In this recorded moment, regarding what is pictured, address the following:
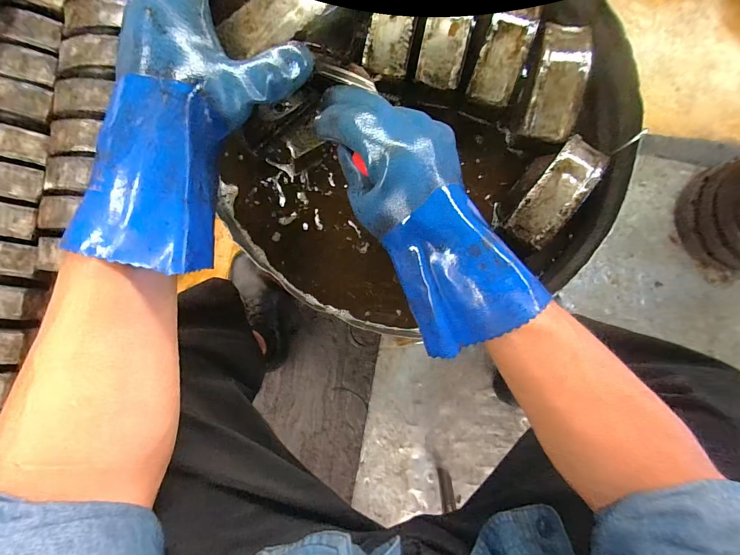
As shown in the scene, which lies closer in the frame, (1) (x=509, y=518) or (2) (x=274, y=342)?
(1) (x=509, y=518)

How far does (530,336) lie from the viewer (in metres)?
0.241

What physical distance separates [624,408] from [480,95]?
1.364 ft

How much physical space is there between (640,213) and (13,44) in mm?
1424

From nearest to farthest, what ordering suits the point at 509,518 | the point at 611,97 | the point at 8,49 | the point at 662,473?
the point at 662,473 → the point at 509,518 → the point at 611,97 → the point at 8,49

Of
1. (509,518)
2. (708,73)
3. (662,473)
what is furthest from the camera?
(708,73)

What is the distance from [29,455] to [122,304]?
0.092 metres

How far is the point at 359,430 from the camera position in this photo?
2.629 ft

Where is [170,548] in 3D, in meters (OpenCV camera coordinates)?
(-0.158, 0.214, 0.273)

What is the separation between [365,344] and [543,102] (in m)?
0.571

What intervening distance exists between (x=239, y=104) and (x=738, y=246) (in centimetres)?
111.8

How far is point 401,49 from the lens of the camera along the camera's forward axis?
1.477ft

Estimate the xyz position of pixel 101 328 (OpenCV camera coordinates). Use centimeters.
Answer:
(-16.6, 3.2, 21.3)

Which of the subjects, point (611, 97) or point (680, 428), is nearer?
point (680, 428)

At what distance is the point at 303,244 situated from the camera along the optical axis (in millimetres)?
504

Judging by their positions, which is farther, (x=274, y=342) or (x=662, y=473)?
(x=274, y=342)

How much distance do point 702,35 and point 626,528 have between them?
1.365 m

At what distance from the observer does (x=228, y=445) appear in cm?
31.2

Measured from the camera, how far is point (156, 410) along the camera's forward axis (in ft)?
0.761

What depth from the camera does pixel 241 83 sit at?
0.760 feet

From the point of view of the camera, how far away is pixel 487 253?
0.242 metres

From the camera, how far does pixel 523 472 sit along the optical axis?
45.0 cm

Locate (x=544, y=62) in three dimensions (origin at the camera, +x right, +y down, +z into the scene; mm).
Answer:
(228, -280, 451)
